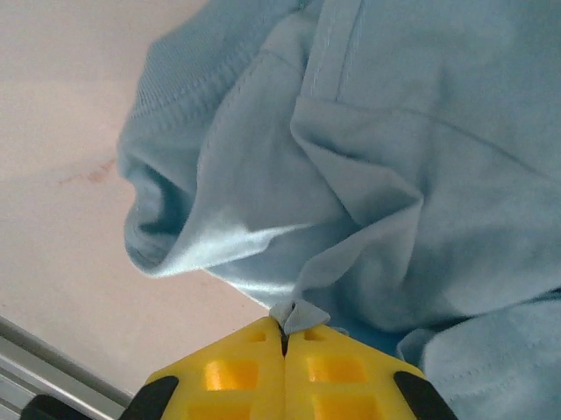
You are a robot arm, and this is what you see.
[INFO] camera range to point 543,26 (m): 0.09
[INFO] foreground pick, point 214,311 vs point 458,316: point 458,316
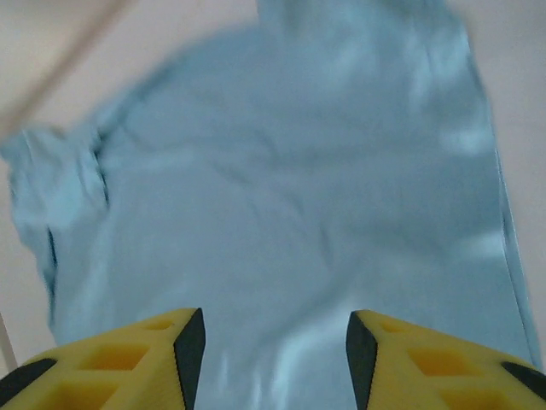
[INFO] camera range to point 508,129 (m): 0.21
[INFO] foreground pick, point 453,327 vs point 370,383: point 370,383
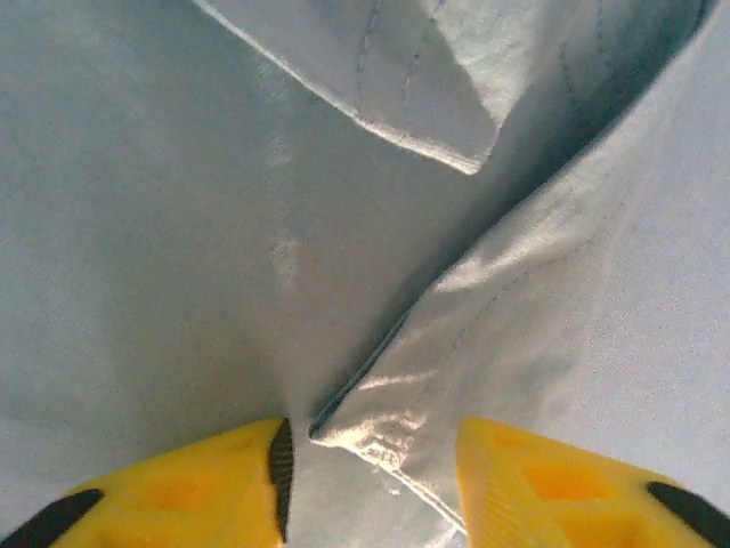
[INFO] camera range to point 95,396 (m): 0.08
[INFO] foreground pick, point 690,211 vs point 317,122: point 317,122
